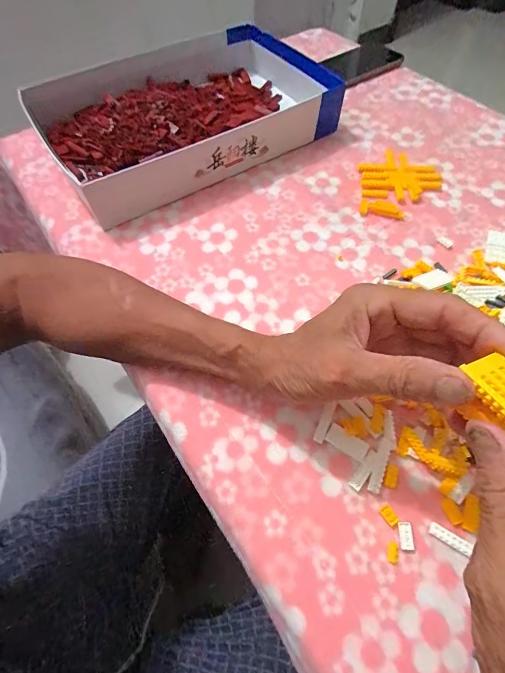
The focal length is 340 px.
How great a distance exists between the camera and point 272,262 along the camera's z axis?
35.6 centimetres

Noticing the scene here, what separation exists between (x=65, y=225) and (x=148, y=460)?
322mm

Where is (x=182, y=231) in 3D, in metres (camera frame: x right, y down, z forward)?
(-0.078, -0.117, 0.376)

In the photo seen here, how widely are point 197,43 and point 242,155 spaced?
0.236m

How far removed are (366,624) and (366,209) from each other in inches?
15.14

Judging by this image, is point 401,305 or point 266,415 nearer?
point 401,305

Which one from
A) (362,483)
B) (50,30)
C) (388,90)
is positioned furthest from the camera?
(388,90)

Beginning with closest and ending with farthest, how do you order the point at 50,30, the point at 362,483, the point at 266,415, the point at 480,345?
the point at 480,345 < the point at 362,483 < the point at 266,415 < the point at 50,30

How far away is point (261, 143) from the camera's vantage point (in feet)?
1.359

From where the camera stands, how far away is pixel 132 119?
1.364 ft

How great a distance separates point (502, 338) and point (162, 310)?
0.701 ft

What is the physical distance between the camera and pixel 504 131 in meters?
0.475

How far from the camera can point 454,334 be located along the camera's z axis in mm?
183

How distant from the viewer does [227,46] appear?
1.752 ft

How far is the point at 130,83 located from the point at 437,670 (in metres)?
0.707

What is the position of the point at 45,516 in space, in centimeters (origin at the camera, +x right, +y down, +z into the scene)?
(-26.7, 23.2, 43.3)

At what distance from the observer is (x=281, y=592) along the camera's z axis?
0.219 meters

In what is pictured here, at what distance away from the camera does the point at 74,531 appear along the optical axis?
424mm

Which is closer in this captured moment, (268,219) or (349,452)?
(349,452)

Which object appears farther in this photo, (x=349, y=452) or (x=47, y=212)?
(x=47, y=212)

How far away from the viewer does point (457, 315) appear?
182 millimetres

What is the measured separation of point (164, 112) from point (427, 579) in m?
0.538

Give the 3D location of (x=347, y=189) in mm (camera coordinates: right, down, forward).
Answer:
(117, -180, 416)
